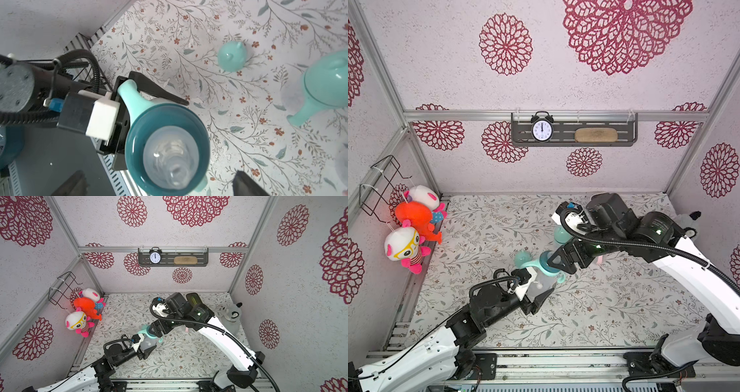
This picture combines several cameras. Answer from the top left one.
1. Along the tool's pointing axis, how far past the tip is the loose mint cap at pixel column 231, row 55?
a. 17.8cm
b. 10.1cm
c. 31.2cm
c
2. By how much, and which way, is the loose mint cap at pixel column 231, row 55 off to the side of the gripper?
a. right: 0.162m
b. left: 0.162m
a
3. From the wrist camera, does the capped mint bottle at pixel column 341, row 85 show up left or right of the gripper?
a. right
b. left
a
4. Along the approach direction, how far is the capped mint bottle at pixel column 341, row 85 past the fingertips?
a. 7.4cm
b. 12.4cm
b
